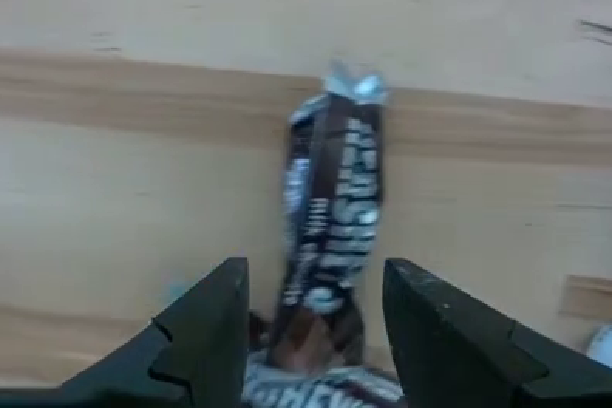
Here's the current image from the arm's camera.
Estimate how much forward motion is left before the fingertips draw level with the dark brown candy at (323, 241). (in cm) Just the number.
1.4
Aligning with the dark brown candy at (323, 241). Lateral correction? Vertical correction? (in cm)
left: 0.0 / up: 0.4
